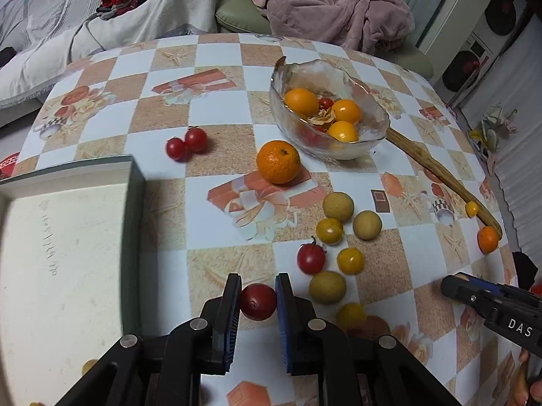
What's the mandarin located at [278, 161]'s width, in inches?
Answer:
approx. 1.4 in
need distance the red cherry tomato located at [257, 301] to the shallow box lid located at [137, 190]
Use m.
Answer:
approx. 0.127 m
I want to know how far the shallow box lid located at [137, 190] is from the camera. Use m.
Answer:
approx. 0.164 m
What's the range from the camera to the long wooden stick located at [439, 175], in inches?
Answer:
approx. 9.4 in
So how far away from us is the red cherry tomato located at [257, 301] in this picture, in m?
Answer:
approx. 0.110 m
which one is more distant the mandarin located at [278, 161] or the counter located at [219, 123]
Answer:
the counter
